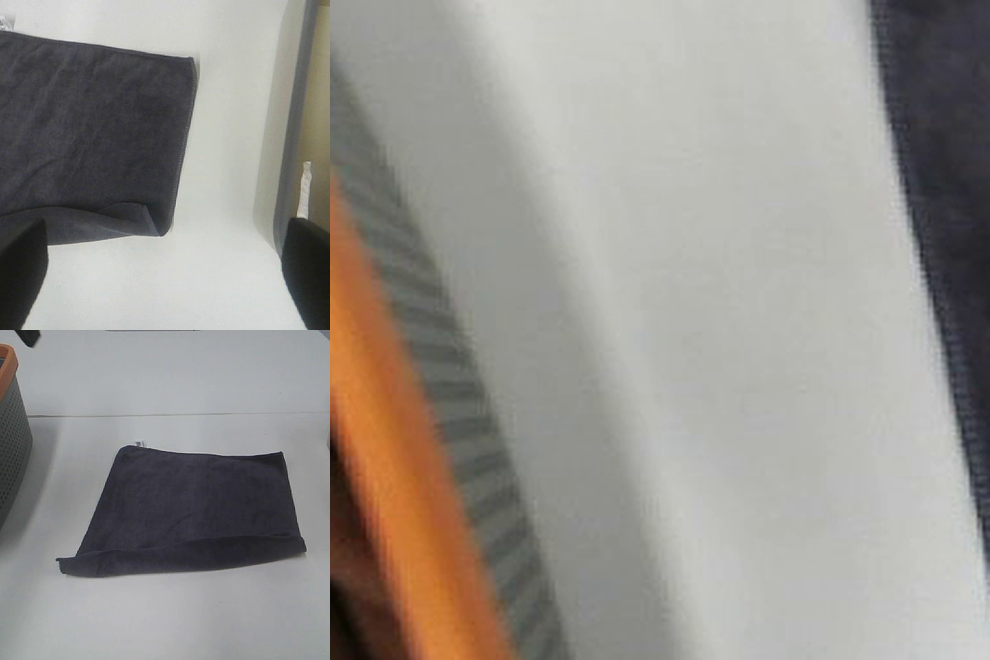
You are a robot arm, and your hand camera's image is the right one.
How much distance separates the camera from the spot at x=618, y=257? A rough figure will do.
Approximately 42 cm.
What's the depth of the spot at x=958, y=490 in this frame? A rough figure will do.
Estimated at 42 cm.
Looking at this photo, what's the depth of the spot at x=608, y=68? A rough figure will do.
Depth: 43 cm.
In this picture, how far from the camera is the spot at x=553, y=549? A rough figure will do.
Around 42 cm.
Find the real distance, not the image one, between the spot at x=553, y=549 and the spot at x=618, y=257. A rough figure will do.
Looks like 10 cm.
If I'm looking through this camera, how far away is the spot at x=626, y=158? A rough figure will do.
Roughly 43 cm.
